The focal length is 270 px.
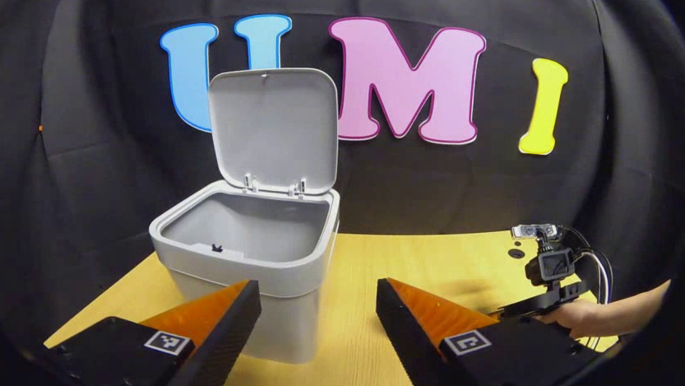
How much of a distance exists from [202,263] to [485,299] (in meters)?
0.583

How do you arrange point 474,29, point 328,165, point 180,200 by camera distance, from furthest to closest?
point 180,200, point 474,29, point 328,165

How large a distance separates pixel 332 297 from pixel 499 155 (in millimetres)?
568

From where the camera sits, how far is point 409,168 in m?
0.630

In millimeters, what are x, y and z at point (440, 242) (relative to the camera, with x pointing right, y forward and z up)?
(293, 739, -173)

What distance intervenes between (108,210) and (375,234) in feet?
2.861

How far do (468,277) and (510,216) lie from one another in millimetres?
303

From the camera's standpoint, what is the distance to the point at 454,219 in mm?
732

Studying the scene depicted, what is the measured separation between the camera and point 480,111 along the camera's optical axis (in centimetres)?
53.8

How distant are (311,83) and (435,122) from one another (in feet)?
1.174

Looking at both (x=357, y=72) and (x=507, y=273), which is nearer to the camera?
(x=357, y=72)

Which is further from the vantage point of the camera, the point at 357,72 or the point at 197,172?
the point at 197,172

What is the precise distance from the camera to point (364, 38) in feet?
1.490

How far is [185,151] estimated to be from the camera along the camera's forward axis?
0.591m

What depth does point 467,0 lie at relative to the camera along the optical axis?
389 millimetres

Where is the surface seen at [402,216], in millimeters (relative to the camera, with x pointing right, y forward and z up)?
(169, 726, -76)

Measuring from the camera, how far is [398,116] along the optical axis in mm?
549

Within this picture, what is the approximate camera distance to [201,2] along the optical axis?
37.6 cm

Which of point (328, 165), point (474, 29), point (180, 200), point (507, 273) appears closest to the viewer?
point (328, 165)

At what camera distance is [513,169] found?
62.7cm

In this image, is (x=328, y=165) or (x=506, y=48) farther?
(x=506, y=48)

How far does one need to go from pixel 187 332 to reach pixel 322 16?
23.45 inches

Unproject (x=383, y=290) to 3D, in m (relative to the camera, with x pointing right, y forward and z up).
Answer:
(0.025, 0.143, -0.065)
